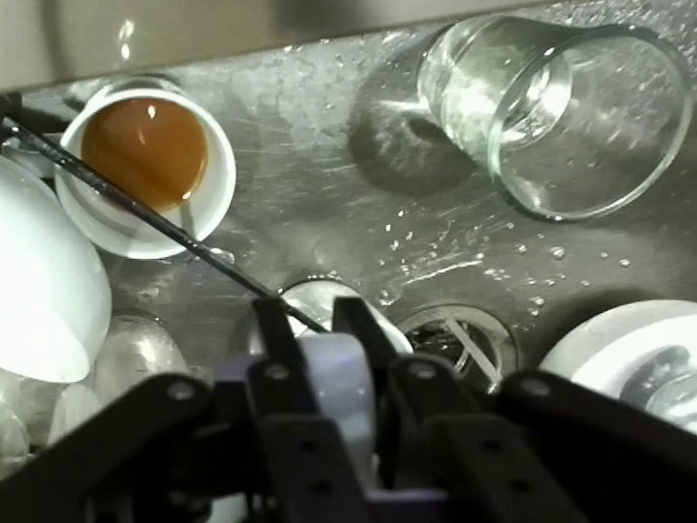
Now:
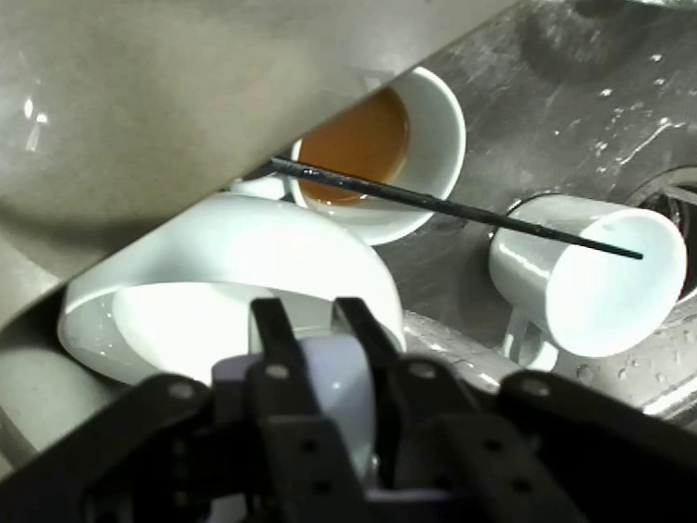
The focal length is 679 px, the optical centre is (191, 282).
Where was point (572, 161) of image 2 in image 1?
[369, 260]
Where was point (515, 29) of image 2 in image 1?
[348, 120]
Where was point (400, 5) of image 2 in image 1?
[45, 18]
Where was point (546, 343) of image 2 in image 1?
hidden
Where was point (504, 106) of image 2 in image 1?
[320, 186]
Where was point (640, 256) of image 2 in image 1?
hidden
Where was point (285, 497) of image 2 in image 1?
on the gripper
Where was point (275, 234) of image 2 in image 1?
out of view
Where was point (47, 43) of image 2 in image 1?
out of view
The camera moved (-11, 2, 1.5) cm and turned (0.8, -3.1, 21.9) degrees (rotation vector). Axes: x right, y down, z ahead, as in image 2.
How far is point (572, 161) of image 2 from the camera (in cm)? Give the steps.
In image 1: (369, 260)
Lens distortion: small
Corrected for the turn = (369, 260) rotated by (-0.8, 3.1, -21.9) degrees = (388, 196)
Shift in x = 388 - 572 = -184 px
Pixels from centre = 388 - 191 = 197 px
Depth = (focal length * move right - pixels from centre * move ahead) / shift = (679 * (-11) - 197 * 1.5) / (-184) = (-7469 - 295.5) / (-184) = -7764.5 / (-184) = 42.2 cm
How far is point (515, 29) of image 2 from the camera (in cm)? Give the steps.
In image 1: (348, 120)
Lens distortion: small
Corrected for the turn = (348, 120) rotated by (-0.8, 3.1, -21.9) degrees = (315, 74)
Shift in x = 315 - 515 = -200 px
Pixels from centre = 315 - 191 = 124 px
Depth = (focal length * move right - pixels from centre * move ahead) / shift = (679 * (-11) - 124 * 1.5) / (-200) = (-7469 - 186) / (-200) = -7655 / (-200) = 38.3 cm
